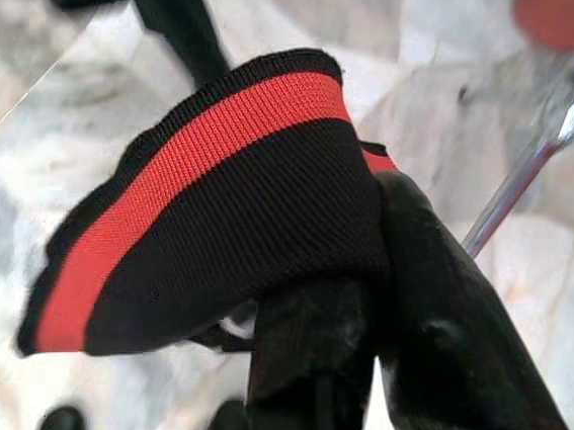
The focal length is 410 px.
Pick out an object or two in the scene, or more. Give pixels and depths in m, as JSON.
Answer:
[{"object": "black-and-red garment", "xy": [208, 186], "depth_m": 0.071}]

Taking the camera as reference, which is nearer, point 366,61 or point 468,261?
point 468,261

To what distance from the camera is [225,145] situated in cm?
7.0

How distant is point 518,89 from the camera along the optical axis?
0.833 meters

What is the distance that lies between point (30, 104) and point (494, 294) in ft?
3.082

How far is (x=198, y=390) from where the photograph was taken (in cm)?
67.5

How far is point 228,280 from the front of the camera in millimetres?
65

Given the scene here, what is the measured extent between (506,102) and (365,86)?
11.38 inches

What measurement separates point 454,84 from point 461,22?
14.9 centimetres

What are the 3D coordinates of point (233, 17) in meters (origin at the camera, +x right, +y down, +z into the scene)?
(-0.113, -0.416, 0.854)

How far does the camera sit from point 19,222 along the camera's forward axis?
2.418 feet

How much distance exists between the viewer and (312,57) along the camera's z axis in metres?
0.075

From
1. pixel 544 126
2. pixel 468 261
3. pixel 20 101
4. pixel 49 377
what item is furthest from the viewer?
pixel 20 101

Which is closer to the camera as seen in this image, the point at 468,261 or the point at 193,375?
the point at 468,261

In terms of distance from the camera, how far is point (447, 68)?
838 mm

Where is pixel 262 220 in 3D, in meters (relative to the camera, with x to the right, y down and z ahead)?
(-0.004, 0.001, 0.064)

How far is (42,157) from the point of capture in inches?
30.34

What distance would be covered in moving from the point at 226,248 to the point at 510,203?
0.506 m
